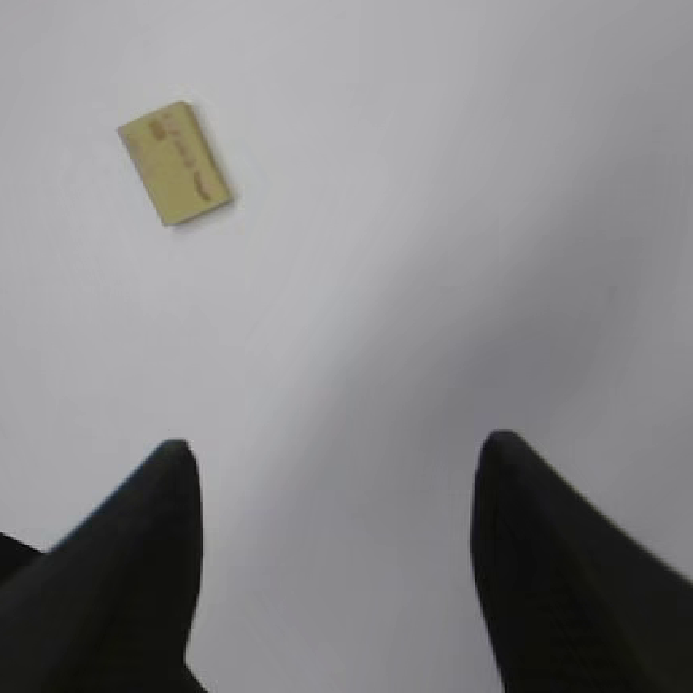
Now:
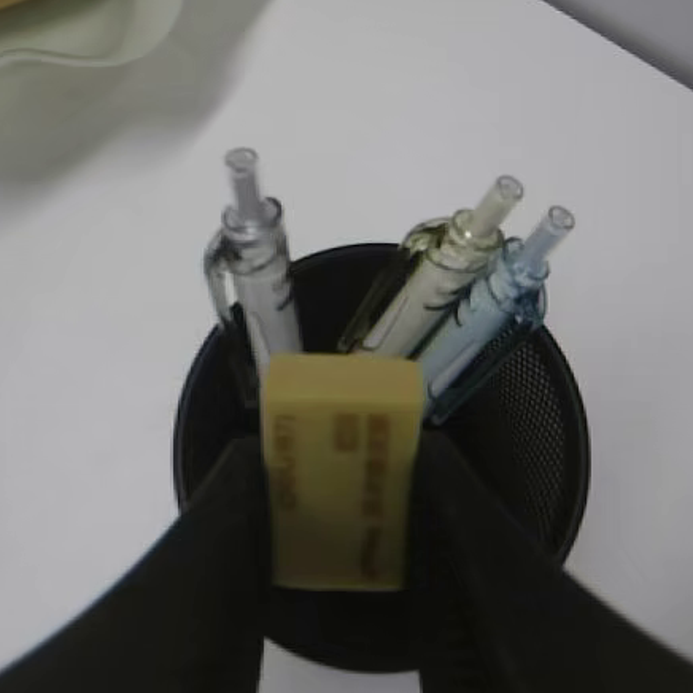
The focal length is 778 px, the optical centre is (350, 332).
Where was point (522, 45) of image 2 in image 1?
out of view
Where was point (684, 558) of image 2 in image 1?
out of view
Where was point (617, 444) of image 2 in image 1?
out of view
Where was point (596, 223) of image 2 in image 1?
out of view
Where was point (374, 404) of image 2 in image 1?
moved
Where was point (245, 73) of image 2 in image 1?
out of view
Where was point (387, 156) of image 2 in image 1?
out of view
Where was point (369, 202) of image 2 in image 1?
out of view
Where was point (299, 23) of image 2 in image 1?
out of view
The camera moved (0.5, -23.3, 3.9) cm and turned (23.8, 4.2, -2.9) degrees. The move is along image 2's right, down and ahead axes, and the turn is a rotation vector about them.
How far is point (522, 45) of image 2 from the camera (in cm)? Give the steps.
Same point in image 1: out of view, so can't triangulate
Estimated depth ≈ 28.9 cm
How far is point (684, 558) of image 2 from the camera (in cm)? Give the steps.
Same point in image 1: out of view, so can't triangulate
Estimated depth ≈ 24.8 cm
